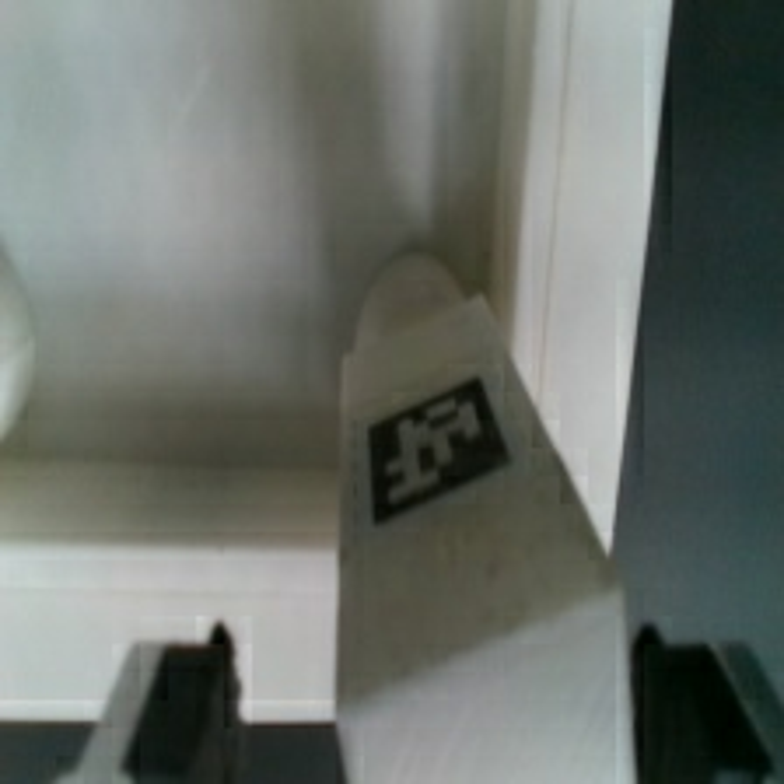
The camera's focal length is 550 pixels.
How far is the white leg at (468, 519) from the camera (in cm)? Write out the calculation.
Physical size: about 3.4 cm
Endpoints: (341, 519), (589, 519)
Size in pixels = 589 - 341 = 248 px
Depth = focal length * physical size / size in pixels = 550 * 3.4 / 248 = 7.5 cm
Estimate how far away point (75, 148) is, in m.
0.135
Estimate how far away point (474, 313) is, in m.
0.112
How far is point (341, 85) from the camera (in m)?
0.136
